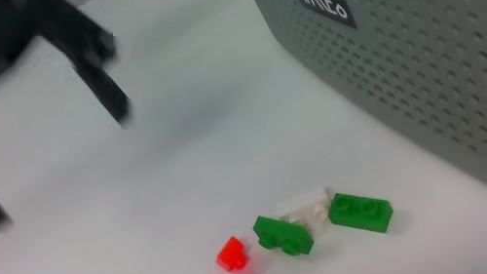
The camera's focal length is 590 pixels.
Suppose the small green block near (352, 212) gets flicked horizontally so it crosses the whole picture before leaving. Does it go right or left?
left
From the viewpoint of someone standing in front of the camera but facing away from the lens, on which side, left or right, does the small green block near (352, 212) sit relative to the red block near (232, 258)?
right
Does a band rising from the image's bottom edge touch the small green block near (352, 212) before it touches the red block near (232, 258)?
no
